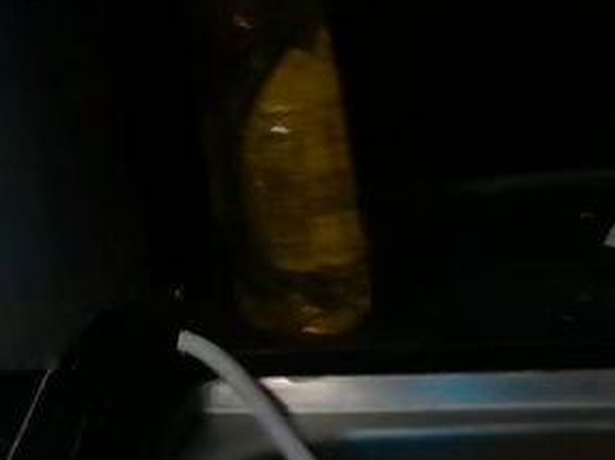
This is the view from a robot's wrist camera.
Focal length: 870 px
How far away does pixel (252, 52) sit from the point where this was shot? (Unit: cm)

42.9 cm

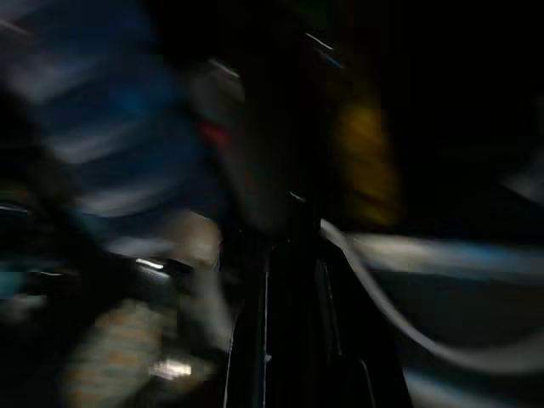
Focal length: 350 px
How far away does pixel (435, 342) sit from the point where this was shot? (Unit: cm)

37.6 cm

